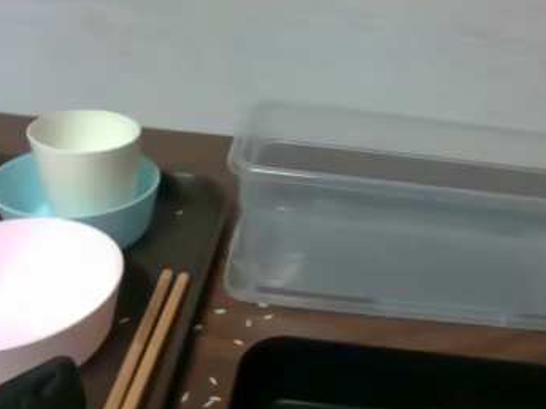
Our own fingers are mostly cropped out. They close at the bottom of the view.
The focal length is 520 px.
From the end effector fingertips to the light blue bowl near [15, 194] it is 14.7 inches.
Along the gripper's pointing direction, the dark brown serving tray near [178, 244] lies ahead of the fingertips by 11.3 inches.
The left/right gap between the gripper fingers and the dark brown serving tray measures 4.8 inches left.
